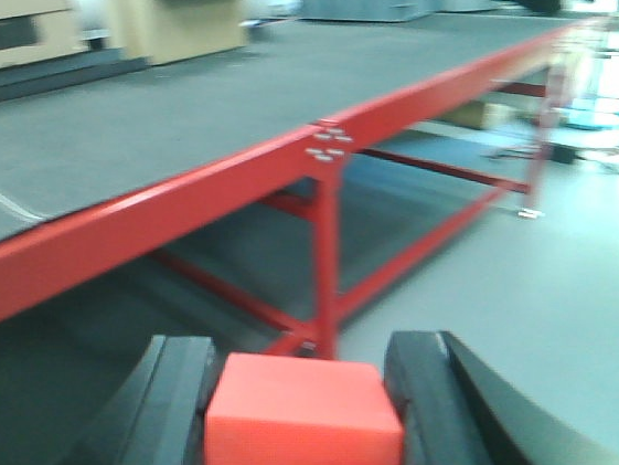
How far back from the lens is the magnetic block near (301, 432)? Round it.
10cm
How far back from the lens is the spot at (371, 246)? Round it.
217cm
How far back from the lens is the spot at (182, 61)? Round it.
177cm
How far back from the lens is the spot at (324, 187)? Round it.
107cm
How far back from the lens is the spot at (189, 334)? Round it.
174cm
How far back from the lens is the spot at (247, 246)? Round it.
224cm
